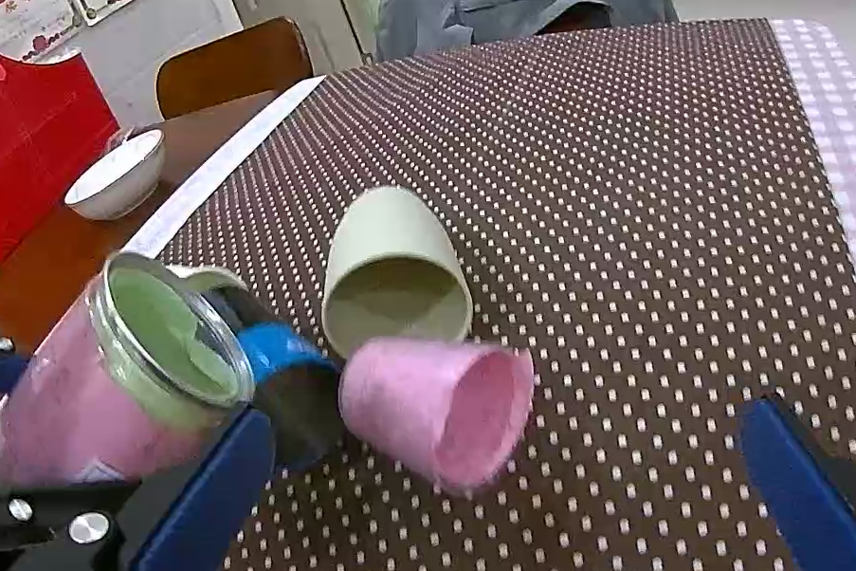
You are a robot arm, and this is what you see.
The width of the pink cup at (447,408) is 57 mm.
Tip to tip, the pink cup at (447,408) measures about 86 mm.
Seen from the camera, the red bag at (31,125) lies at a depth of 752 mm.
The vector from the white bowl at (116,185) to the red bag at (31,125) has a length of 395 mm.
